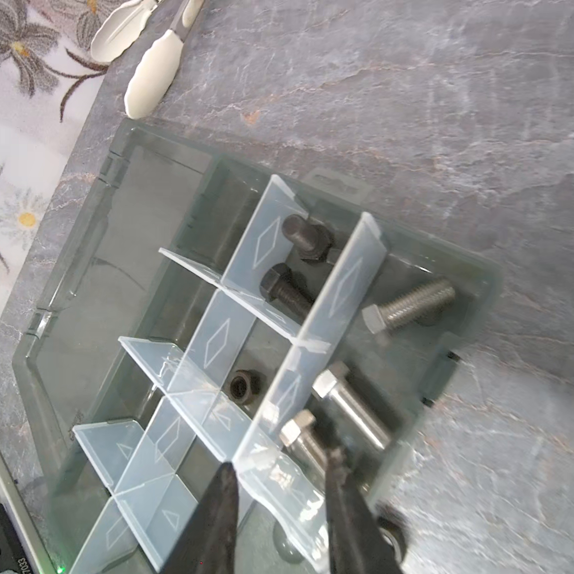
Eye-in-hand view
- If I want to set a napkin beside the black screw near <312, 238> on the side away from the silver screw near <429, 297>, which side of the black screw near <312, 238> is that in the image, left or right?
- left
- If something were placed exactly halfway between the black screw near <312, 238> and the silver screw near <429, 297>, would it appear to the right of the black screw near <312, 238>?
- yes
